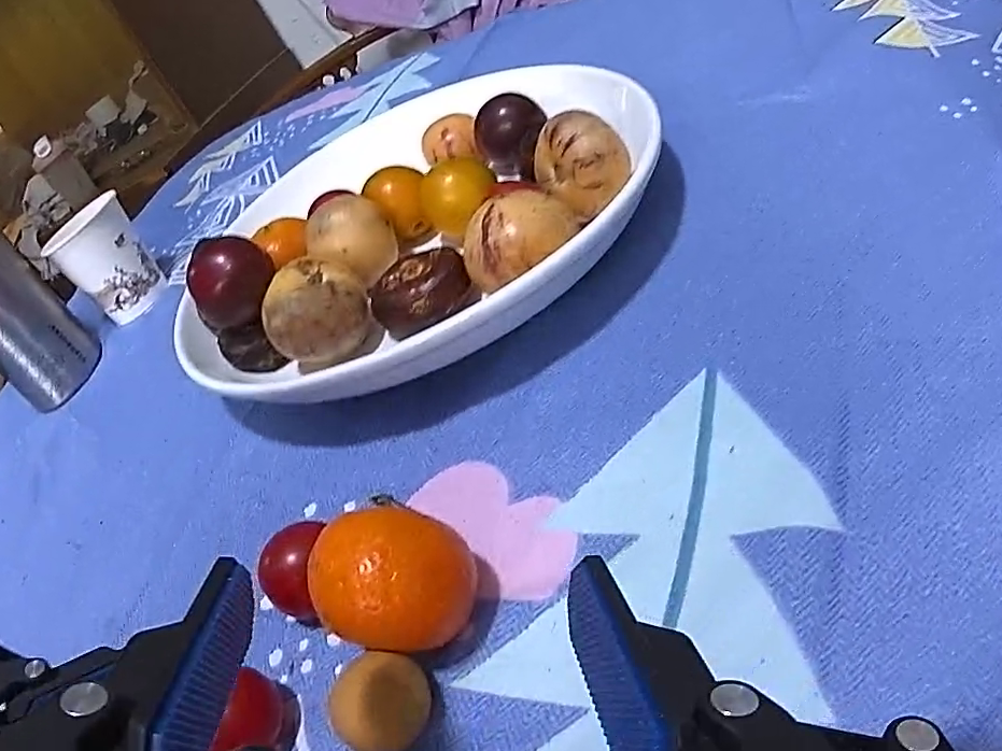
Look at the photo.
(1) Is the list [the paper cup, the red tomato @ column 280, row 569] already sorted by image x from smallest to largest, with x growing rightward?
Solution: yes
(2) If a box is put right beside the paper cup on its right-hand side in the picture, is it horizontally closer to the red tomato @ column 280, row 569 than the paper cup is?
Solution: yes
